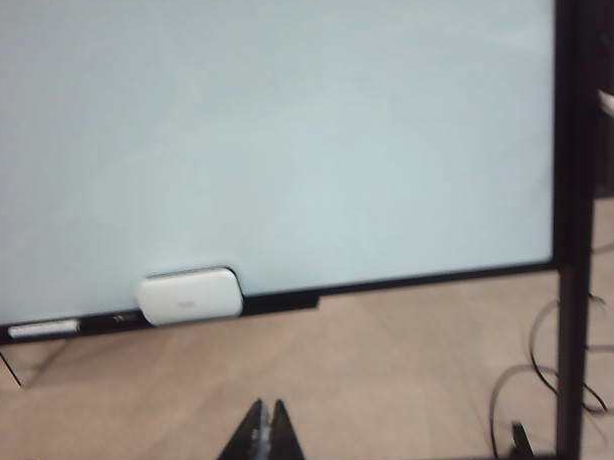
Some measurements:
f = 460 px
- point (313, 272) z-depth: 22.2 inches
- point (369, 365) compared to point (356, 251), nearer: point (356, 251)
- point (241, 65) camera distance: 18.1 inches
- distance point (530, 187) to point (313, 272): 10.3 inches
